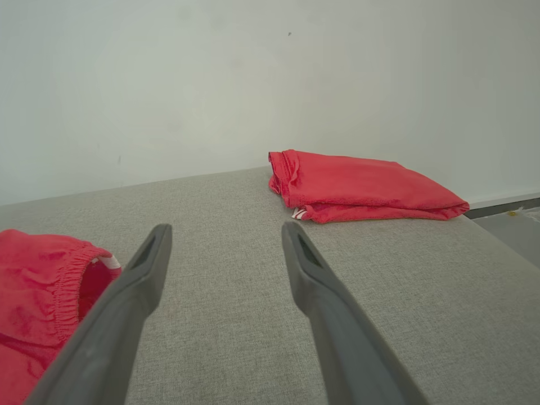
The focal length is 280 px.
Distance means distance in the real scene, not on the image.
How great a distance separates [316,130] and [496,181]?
1.859ft

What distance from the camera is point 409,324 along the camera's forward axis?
0.714 ft

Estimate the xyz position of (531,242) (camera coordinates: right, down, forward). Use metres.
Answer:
(0.705, 0.108, 0.792)

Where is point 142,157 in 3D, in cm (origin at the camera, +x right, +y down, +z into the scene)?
(-27.7, -9.9, 58.0)

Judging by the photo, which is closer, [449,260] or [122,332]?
[122,332]

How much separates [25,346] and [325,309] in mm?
211

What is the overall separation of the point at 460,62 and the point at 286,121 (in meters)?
0.40

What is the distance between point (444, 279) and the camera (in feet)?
0.85

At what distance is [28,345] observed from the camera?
0.520 feet

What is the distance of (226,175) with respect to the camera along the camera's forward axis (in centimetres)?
46.2

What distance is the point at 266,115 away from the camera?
607 mm

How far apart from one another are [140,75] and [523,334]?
63.2 cm

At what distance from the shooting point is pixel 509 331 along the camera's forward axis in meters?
0.22

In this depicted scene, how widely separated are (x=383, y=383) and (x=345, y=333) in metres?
0.01

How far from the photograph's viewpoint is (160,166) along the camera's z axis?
597mm

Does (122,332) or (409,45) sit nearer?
(122,332)

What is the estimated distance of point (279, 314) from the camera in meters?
0.22

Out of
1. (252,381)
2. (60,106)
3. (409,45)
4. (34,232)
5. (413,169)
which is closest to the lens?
(252,381)

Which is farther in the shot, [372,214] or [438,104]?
[438,104]

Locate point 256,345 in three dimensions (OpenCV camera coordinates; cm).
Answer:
(-1.0, 10.7, 19.7)

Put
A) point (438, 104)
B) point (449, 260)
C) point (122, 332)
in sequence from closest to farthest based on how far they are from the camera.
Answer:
1. point (122, 332)
2. point (449, 260)
3. point (438, 104)

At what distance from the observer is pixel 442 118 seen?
70.3 centimetres

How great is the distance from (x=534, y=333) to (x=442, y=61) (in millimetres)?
608
